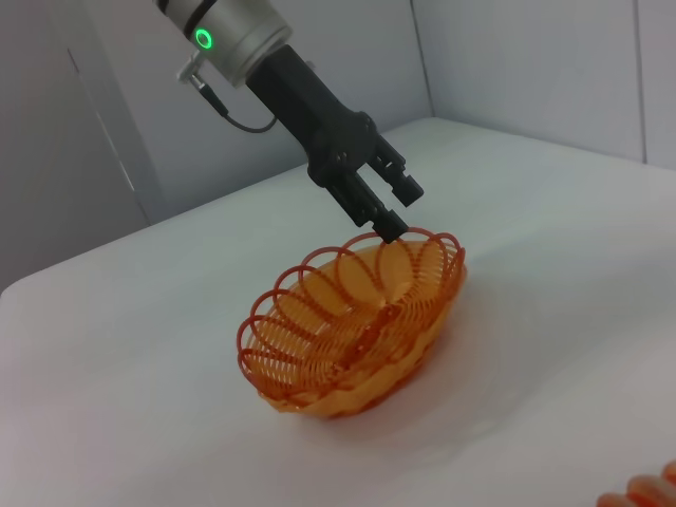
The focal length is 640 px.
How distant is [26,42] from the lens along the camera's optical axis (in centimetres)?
90.4

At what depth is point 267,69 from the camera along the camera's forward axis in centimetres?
39.0

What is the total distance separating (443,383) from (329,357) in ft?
0.258

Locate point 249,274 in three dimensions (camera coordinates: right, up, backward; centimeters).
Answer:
(-9.0, -1.8, -60.1)

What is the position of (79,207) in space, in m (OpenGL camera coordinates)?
(-0.424, 0.076, -1.030)

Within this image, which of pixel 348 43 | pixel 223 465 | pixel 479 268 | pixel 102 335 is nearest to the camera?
pixel 223 465

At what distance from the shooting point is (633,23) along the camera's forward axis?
1.704ft

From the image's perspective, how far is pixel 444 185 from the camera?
26.29 inches

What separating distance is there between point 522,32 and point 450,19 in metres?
0.140

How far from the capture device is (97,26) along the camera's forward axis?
2.459ft

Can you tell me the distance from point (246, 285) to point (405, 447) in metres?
0.273

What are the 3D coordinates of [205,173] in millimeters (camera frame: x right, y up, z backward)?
(-184, 107, -844)

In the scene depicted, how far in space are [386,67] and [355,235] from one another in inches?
13.99

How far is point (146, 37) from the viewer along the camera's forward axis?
762mm

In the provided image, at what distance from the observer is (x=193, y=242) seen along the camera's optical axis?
2.345 ft

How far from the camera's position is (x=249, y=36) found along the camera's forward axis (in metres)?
0.383

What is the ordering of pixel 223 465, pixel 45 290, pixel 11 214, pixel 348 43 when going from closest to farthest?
pixel 223 465 < pixel 45 290 < pixel 348 43 < pixel 11 214

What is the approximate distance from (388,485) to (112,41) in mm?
639

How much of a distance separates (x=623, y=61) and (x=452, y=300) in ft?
0.954

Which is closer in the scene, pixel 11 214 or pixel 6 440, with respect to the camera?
pixel 6 440

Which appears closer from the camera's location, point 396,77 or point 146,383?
point 146,383

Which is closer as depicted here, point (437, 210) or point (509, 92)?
point (437, 210)

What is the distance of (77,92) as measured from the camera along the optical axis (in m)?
0.965
